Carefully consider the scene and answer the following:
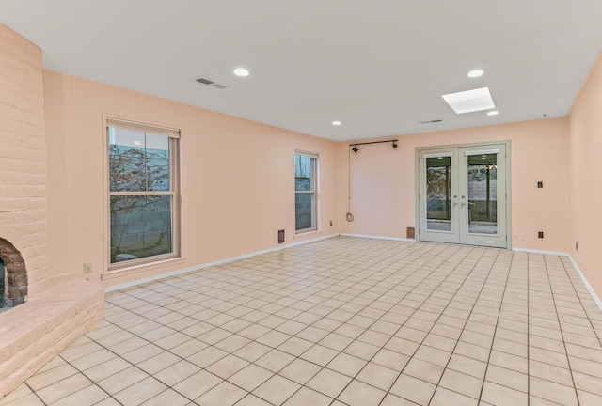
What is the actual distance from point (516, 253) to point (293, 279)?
14.2 ft

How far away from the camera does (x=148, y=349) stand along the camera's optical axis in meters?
2.36

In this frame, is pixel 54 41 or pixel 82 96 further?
pixel 82 96

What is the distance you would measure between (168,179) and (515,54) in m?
4.33

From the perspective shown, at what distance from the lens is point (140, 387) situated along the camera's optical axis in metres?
1.90

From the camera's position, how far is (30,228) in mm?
2584

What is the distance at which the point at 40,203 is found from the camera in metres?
2.73

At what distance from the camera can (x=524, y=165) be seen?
579 cm

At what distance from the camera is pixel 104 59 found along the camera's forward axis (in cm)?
301

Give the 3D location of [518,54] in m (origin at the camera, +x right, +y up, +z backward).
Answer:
(2.04, 1.39, -2.92)

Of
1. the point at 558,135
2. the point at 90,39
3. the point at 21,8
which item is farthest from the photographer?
the point at 558,135

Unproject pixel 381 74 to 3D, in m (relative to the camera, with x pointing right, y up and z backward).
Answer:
(0.88, 1.40, -3.41)

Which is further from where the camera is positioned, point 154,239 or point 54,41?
point 154,239

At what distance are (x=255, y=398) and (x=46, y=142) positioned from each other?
3242mm

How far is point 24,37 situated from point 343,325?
3615 millimetres

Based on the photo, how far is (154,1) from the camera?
2.11m

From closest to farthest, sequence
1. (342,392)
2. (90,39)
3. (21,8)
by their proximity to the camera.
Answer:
(342,392) < (21,8) < (90,39)

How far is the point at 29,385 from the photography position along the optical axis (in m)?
1.91

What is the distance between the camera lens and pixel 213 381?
6.42ft

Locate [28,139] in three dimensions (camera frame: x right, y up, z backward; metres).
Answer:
(-2.28, 0.53, -2.61)

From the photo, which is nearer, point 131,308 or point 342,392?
point 342,392

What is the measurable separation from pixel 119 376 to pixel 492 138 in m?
6.81

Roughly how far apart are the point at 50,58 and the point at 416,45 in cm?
341
